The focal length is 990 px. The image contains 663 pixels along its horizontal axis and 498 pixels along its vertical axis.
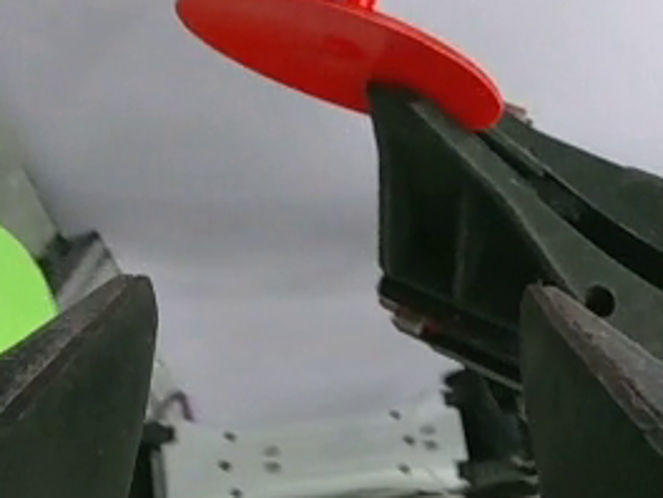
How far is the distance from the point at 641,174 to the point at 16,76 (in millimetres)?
675

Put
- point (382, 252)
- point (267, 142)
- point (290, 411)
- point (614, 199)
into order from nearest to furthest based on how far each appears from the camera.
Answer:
point (614, 199) < point (382, 252) < point (267, 142) < point (290, 411)

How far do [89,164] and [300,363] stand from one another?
10.56 inches

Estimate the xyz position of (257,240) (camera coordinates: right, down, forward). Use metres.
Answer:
(-0.065, -0.009, 0.873)

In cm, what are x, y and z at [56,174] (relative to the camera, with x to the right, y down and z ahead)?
(-24.3, -6.6, 86.9)

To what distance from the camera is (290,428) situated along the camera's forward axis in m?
0.635

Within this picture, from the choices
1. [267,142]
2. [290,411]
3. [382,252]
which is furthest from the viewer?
[290,411]

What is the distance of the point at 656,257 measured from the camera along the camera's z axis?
0.261 metres

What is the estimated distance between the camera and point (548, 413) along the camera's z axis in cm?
12.2

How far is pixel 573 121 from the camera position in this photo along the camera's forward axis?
0.813 m

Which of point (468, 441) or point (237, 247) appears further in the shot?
point (237, 247)

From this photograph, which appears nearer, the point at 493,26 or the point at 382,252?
the point at 382,252

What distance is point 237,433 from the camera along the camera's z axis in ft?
2.061

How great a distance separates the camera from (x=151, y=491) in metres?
0.607

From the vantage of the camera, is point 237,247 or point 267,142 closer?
point 267,142

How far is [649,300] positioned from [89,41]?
63.8cm

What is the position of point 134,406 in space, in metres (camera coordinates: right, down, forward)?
(-0.027, 0.022, 0.140)

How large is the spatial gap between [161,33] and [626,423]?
29.02 inches

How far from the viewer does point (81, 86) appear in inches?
32.31

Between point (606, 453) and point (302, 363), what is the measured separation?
844 millimetres

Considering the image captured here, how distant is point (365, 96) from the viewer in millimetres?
238

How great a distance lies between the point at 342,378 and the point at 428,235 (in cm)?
67.4

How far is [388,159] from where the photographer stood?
256 millimetres
